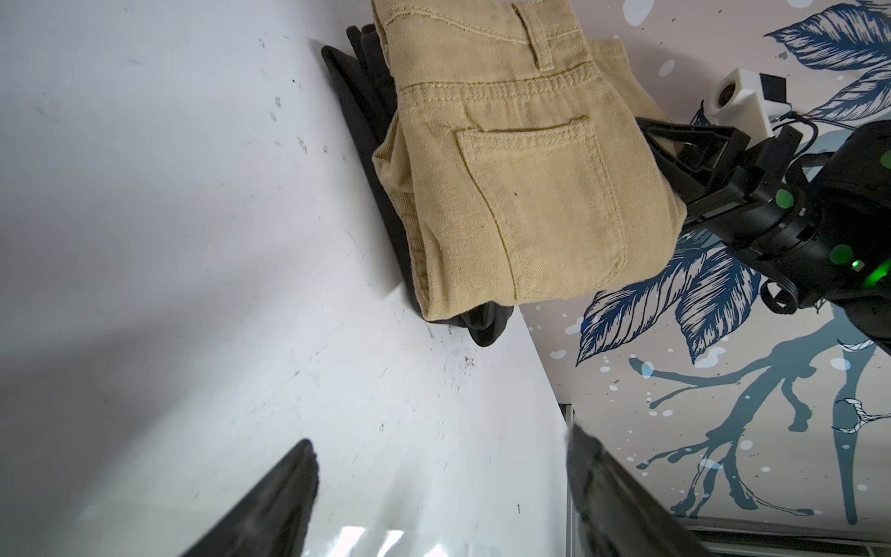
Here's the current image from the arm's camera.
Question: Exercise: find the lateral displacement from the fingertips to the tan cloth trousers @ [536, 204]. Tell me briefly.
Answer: Probably 6.2 centimeters right.

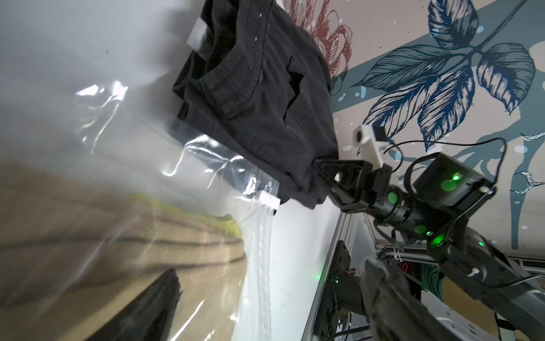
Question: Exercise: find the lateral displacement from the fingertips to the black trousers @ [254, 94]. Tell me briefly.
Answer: Probably 1.8 centimeters left.

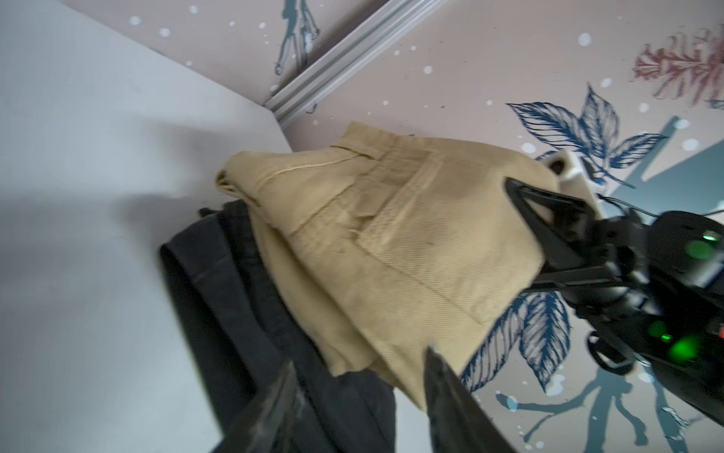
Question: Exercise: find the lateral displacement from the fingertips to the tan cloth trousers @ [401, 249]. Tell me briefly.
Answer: Probably 2.7 centimeters right.

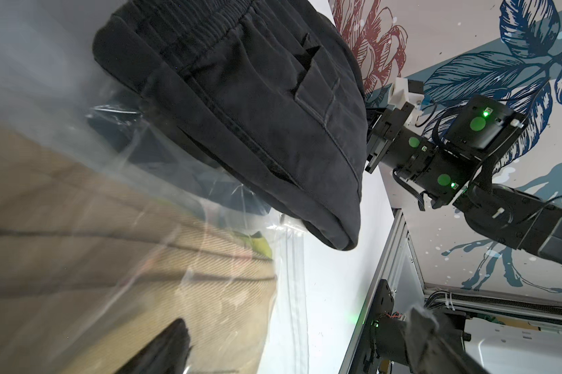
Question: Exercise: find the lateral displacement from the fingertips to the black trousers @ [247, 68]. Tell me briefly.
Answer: Probably 3.3 centimeters left.

